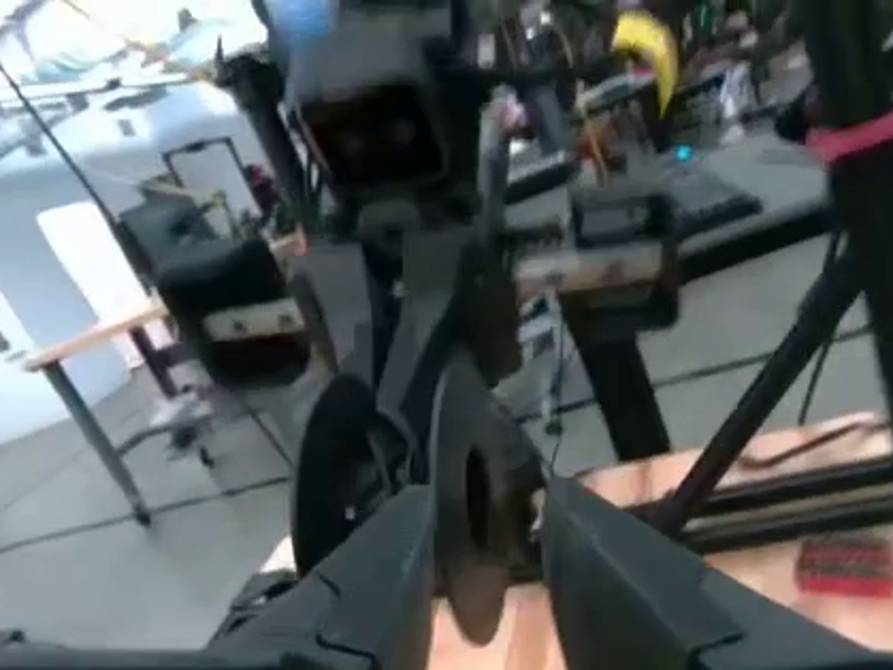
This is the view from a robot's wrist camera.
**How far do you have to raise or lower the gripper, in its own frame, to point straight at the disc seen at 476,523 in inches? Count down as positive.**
1.4

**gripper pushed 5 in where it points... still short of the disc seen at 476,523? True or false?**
false

